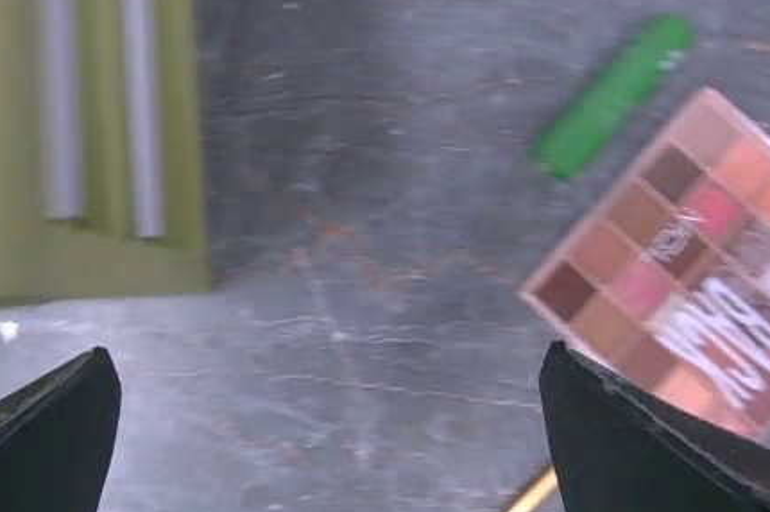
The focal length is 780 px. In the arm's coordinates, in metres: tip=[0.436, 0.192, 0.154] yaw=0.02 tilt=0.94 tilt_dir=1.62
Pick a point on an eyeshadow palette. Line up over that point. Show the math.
Eyeshadow palette: pixel (717, 285)
Spot straight below the gripper: (344, 344)
Error right in the picture ≈ 0.135 m
Error up in the picture ≈ 0.021 m
Picture right, in the arm's axes = (cos(yaw), sin(yaw)) = (cos(0.02), sin(0.02)) = (1.000, 0.020)
Picture up, in the arm's axes = (-sin(yaw), cos(yaw)) = (-0.020, 1.000)
Move = error right * picture right + error up * picture up = 0.135 * (1.000, 0.020) + 0.021 * (-0.020, 1.000) = (0.135, 0.024) m
Target = tip + move = (0.436, 0.192) + (0.135, 0.024) = (0.571, 0.216) m
Length of the move = sqrt(0.135^2 + 0.024^2) = 0.137 m
Already lined up (within 0.02 m)? 0.137 >= 0.02, so no
